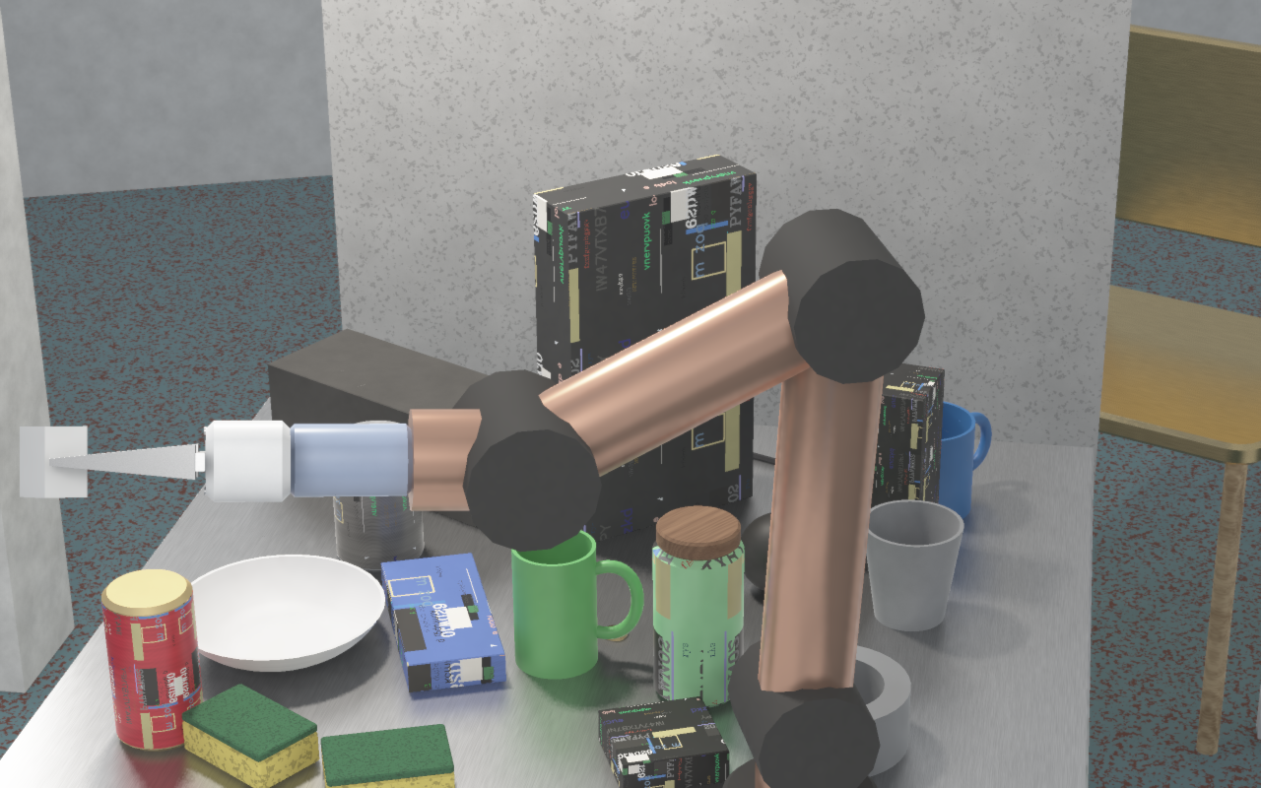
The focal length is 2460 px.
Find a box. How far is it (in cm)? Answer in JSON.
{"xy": [442, 623], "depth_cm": 193.9}
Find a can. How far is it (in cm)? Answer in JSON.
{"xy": [152, 656], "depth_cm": 178.3}
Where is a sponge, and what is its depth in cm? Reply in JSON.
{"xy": [389, 758], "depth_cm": 176.4}
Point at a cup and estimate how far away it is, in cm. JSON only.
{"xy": [912, 561], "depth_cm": 193.2}
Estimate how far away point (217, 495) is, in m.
1.468
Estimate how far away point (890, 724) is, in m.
1.774
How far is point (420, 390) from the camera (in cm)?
218.6
